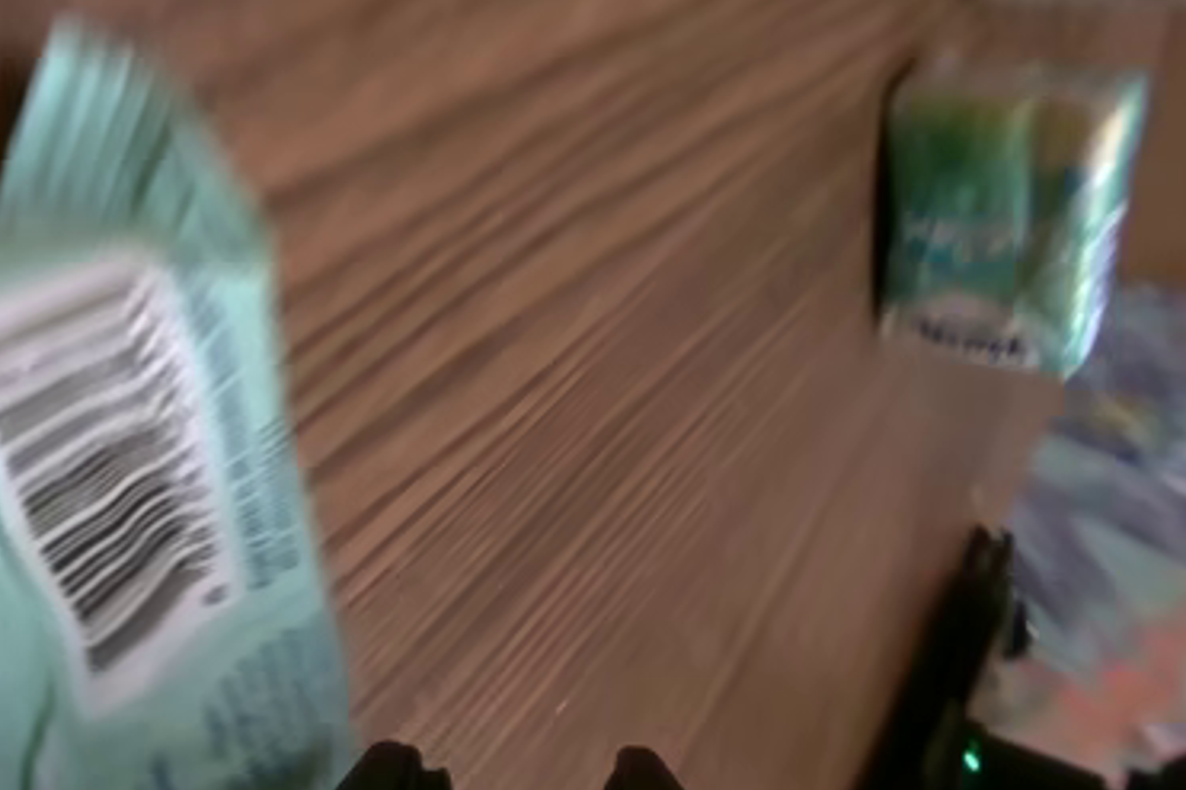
Actual length of the teal packet at (1008, 139), please. A rough figure will do.
Around 0.07 m long.

From where this photo was taken, how far away is the teal packet at (1008, 139)? A rough figure will do.
I'd say 0.23 m.

